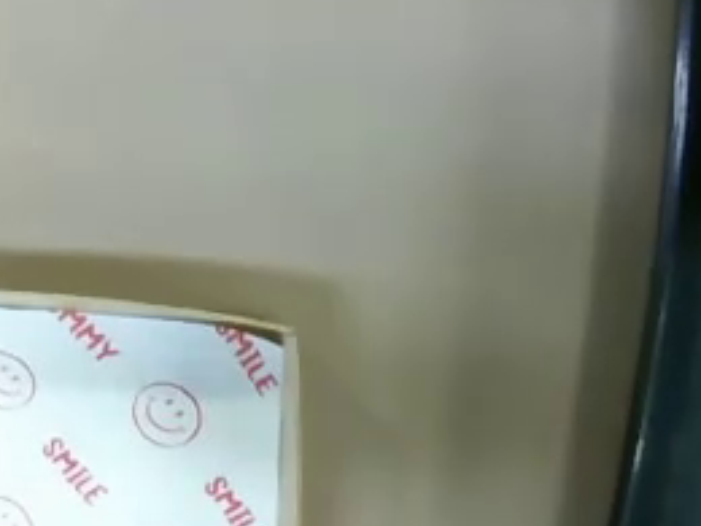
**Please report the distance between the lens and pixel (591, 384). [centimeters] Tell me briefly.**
The estimated depth of pixel (591, 384) from the camera is 22.6 cm.

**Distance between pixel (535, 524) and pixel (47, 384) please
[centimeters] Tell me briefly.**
Pixel (47, 384) lies at a distance from pixel (535, 524) of about 12.7 cm.

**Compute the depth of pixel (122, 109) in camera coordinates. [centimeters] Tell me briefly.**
In this image, the depth of pixel (122, 109) is roughly 21.9 cm.

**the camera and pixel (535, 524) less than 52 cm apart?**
yep

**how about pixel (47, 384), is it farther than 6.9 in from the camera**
yep

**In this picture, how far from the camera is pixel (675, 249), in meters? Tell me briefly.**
From the lens, pixel (675, 249) is about 0.204 m away.

